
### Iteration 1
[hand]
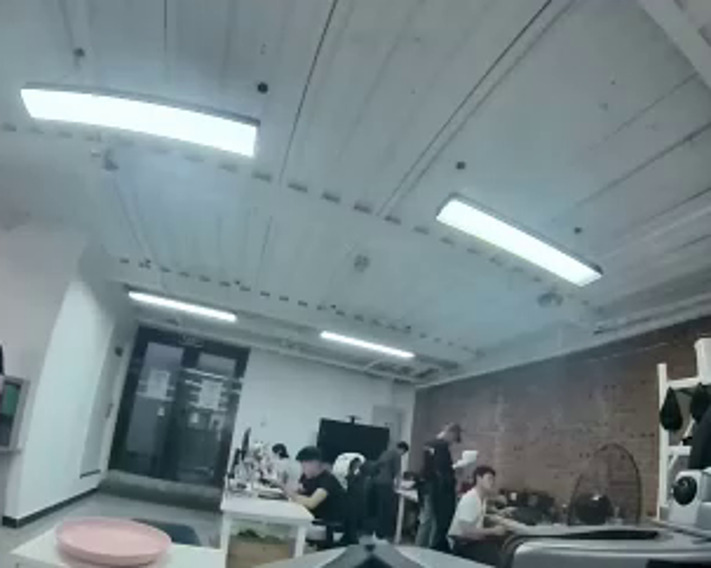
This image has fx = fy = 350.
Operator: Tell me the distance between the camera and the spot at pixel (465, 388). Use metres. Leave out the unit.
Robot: 4.82
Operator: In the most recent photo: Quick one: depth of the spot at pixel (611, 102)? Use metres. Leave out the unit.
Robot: 1.52
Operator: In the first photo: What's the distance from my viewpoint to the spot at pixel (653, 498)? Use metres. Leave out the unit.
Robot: 1.92

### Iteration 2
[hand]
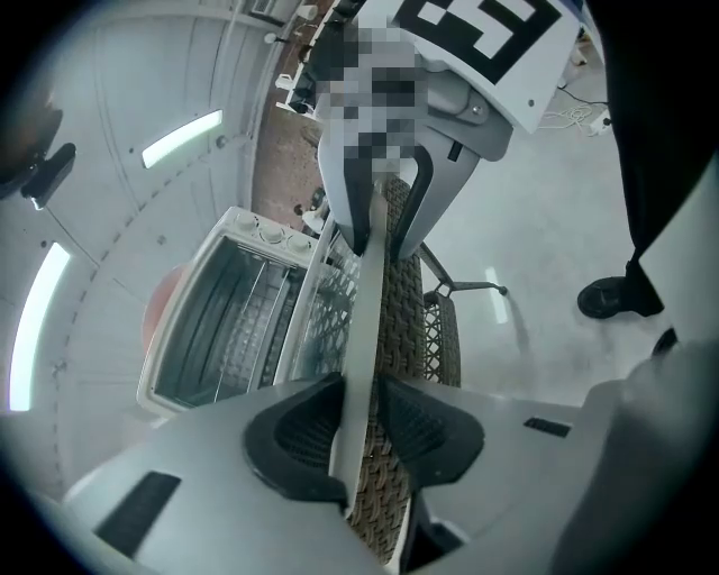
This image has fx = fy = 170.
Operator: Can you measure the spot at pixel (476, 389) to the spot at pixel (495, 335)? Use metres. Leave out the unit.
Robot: 0.24
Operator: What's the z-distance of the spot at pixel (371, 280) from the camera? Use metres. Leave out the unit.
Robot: 0.13
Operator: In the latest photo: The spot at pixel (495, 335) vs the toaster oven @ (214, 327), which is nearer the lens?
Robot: toaster oven @ (214, 327)
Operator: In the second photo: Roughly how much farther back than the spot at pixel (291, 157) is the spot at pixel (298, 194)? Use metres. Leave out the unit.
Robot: 0.71
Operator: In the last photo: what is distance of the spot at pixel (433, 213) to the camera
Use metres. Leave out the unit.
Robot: 0.11
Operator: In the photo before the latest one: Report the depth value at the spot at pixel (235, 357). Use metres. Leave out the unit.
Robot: 5.36
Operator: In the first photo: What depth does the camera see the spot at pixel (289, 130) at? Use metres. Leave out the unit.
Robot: 2.09
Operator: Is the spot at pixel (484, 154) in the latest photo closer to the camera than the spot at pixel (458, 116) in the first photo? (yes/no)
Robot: Yes.
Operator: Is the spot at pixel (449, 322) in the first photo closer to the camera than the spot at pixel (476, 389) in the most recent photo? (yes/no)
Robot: No.
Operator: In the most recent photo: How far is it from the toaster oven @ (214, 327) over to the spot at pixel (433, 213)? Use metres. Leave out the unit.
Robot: 0.52
